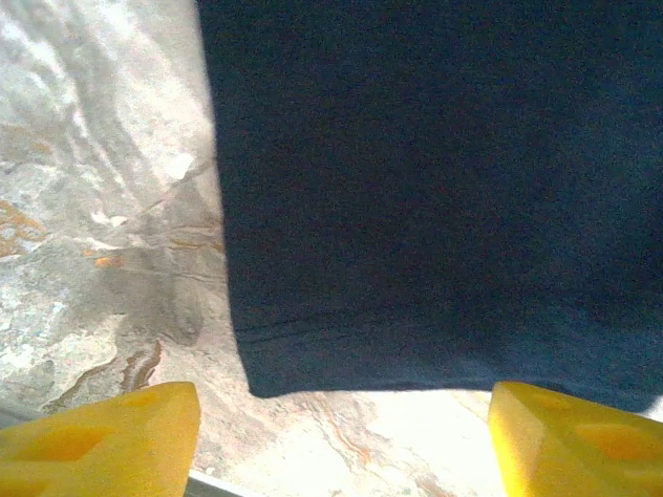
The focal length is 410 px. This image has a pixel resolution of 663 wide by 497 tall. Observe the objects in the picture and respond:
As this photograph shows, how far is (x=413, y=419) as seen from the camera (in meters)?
0.12

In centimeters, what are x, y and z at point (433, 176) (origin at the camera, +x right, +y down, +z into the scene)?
(2.1, -1.4, 8.2)

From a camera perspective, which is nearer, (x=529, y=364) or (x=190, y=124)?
(x=190, y=124)

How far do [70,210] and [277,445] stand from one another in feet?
0.28

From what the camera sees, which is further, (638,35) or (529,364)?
(529,364)

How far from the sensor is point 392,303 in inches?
3.82

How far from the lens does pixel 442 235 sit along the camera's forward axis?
0.290 ft

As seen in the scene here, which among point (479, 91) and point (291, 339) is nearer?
point (479, 91)

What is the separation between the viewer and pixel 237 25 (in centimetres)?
7.1

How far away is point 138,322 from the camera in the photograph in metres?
0.10

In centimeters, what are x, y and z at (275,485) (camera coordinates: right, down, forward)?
(-1.8, 7.6, 13.1)

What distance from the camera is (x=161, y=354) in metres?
0.11

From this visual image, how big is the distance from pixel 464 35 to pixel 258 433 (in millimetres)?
114

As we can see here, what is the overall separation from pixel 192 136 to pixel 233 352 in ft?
0.18

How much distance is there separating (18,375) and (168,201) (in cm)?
7.2

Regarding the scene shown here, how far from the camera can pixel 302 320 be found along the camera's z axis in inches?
3.92

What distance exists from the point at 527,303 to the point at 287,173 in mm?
63

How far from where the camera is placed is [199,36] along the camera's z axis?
75 millimetres

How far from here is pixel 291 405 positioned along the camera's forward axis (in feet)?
0.38

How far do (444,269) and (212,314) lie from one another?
57mm

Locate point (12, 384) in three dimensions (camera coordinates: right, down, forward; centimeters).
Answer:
(-8.9, 3.8, 11.5)
